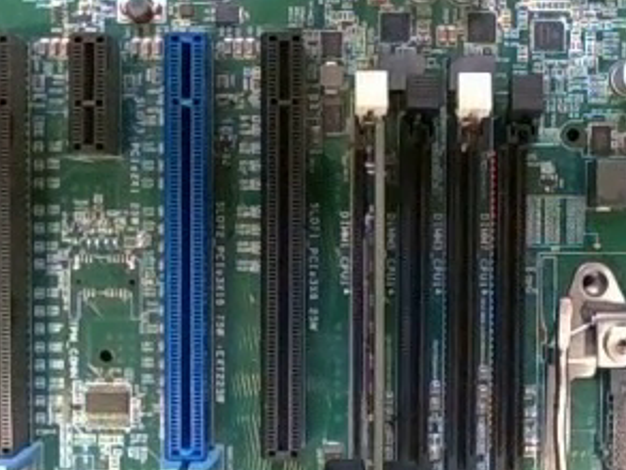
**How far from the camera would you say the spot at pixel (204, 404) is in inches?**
7.0 inches

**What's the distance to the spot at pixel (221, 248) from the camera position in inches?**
7.3 inches

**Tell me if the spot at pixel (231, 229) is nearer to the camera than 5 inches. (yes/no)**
no

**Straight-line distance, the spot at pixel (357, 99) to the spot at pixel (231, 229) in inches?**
1.6 inches

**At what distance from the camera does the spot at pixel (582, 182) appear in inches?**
7.2 inches

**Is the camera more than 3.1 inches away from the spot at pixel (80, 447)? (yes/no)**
yes

